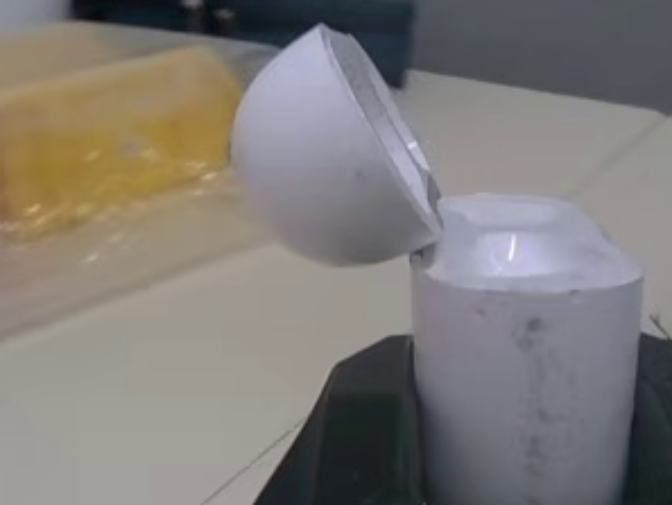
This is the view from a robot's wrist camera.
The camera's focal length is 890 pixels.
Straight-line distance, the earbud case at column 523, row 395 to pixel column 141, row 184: 0.44 metres.
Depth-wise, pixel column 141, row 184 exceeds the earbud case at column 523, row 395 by 0.42 metres.
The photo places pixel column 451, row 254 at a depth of 0.07 metres.
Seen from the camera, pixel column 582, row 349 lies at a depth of 0.07 metres.
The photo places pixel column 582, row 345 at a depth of 0.07 metres.
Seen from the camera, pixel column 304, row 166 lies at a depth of 0.07 metres.
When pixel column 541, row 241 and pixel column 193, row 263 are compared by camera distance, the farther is pixel column 193, row 263.
